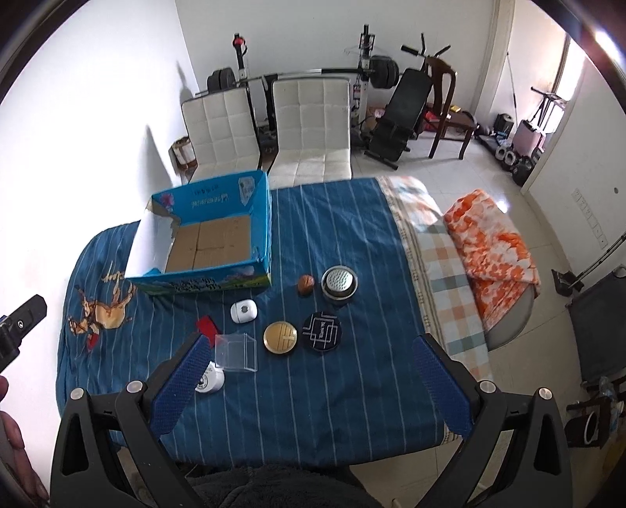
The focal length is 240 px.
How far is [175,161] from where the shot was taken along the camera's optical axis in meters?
1.310

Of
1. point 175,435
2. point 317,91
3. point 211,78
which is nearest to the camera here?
point 175,435

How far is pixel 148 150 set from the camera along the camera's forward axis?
101.6 centimetres

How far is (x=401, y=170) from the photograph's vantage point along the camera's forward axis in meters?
1.504

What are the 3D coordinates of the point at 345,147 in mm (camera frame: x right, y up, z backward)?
(155, 586, -1089)

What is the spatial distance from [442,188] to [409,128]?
0.460 meters

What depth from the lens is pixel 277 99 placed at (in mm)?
923

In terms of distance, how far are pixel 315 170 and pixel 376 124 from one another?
2.812 feet

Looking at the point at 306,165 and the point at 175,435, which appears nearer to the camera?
the point at 175,435

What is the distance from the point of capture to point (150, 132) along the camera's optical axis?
1.001 m

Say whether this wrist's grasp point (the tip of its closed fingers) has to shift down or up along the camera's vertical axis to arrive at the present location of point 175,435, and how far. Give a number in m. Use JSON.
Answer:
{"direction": "down", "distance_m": 0.301}

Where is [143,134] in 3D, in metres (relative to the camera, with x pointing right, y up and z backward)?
(-0.959, 0.730, -0.943)

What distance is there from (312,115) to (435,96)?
42.79 inches

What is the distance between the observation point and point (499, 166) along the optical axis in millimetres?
1571

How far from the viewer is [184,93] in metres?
1.304

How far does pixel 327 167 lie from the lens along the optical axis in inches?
40.13

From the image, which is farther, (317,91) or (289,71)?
(289,71)

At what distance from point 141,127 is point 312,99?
3.121 ft

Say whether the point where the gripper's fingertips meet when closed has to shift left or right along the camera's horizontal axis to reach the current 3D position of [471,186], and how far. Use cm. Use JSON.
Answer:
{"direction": "right", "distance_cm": 113.9}

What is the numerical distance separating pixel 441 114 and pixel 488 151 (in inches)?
32.74

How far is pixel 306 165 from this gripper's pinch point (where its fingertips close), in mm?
1040

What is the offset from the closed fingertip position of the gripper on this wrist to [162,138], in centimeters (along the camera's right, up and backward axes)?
(-96.1, 83.9, -101.9)

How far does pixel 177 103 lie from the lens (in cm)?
123.4

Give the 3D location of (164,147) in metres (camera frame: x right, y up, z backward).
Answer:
(-0.954, 0.747, -1.177)

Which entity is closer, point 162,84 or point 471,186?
point 162,84

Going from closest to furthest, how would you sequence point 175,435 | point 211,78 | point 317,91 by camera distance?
point 175,435, point 317,91, point 211,78

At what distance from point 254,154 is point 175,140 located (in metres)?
0.716
